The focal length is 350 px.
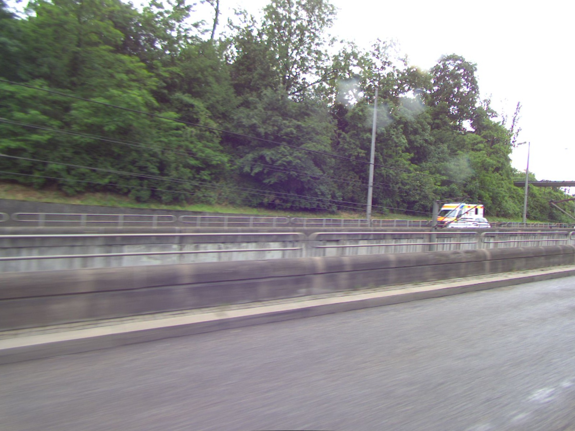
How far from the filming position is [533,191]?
186 feet

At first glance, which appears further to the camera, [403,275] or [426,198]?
[426,198]

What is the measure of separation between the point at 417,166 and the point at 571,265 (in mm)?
29607

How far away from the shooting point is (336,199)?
100.0 feet

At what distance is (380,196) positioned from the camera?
34.4 metres

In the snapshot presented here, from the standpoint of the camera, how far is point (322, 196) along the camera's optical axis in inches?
1147

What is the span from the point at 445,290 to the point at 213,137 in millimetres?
22052

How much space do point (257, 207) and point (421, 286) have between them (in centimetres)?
2046

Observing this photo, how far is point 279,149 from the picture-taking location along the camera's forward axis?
26392mm

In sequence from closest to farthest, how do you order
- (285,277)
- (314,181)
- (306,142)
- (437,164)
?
1. (285,277)
2. (306,142)
3. (314,181)
4. (437,164)

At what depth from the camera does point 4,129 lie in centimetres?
1847

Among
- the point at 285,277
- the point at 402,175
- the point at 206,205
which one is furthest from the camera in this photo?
the point at 402,175

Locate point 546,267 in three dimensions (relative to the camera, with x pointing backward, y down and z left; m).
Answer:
(-9.90, 1.41, -7.38)

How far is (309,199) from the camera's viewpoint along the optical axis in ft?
93.9

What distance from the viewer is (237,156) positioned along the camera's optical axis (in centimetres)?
2947

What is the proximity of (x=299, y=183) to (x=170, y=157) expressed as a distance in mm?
13252

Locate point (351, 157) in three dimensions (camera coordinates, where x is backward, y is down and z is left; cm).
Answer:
(-3108, -493, -562)

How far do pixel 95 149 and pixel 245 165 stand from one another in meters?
9.36

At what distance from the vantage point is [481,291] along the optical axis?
715 centimetres

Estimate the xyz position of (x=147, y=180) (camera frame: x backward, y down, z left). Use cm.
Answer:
(-2224, -210, 871)

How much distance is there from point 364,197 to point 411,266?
26295 millimetres

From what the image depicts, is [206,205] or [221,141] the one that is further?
[221,141]
